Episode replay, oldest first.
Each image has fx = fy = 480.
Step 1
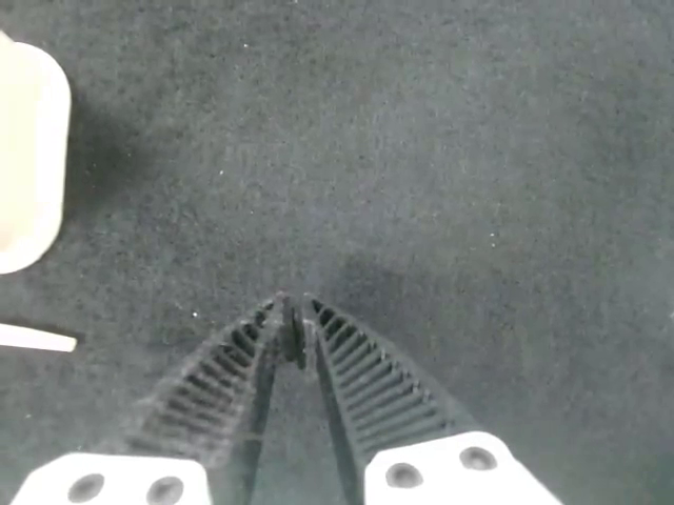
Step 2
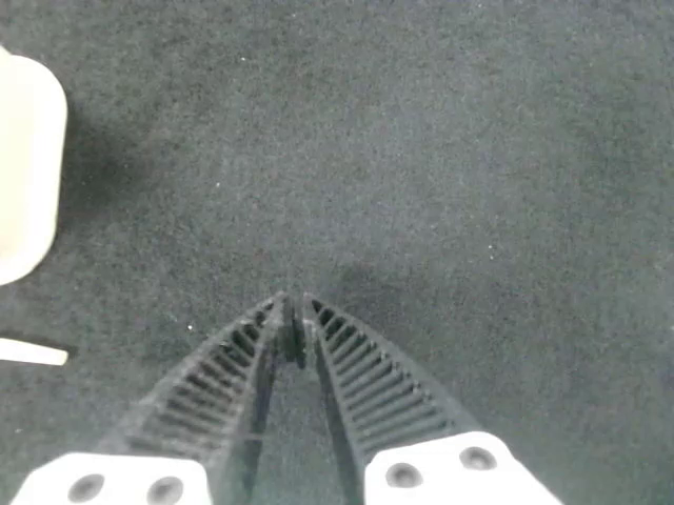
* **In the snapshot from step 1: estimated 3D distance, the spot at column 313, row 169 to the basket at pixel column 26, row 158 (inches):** 3.4
